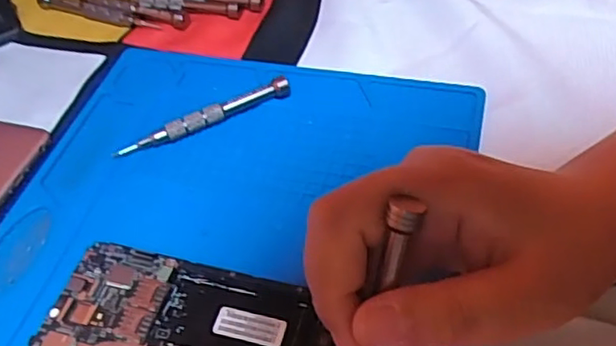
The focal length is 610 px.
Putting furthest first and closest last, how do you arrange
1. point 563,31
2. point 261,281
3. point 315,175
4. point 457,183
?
point 563,31, point 315,175, point 261,281, point 457,183

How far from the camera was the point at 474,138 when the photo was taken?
328mm

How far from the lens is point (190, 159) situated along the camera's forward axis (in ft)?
1.085

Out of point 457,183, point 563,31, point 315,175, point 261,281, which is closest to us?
point 457,183

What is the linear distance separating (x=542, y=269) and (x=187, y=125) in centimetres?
21.1

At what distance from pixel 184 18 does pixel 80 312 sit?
0.713 ft

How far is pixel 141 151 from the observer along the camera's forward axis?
335 millimetres

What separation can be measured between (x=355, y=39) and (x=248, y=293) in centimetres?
18.7

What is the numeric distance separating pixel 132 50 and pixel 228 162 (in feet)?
0.408

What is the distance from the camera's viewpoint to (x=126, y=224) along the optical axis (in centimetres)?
30.4

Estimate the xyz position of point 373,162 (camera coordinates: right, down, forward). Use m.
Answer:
(0.034, -0.006, 0.321)

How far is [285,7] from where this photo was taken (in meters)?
0.420

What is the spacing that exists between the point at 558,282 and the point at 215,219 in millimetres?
166

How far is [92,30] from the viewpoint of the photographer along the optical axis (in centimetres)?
42.5

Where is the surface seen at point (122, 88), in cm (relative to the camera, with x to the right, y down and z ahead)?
(-11.3, -5.1, 37.6)

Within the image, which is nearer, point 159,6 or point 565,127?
point 565,127

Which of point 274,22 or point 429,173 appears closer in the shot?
point 429,173

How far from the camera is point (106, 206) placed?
0.312m

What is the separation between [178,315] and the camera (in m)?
0.269

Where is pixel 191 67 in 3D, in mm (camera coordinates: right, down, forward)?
(-73, -66, 383)

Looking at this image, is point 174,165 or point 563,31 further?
point 563,31

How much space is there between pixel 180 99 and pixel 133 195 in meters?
0.076

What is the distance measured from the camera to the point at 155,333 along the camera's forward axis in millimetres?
264
